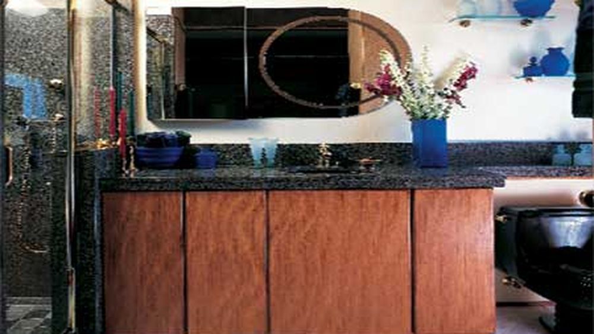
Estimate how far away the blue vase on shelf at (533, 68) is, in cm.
368.8
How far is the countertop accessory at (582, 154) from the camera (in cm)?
366.4
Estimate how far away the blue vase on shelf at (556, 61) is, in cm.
366.4
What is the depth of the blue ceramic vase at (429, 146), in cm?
347.5
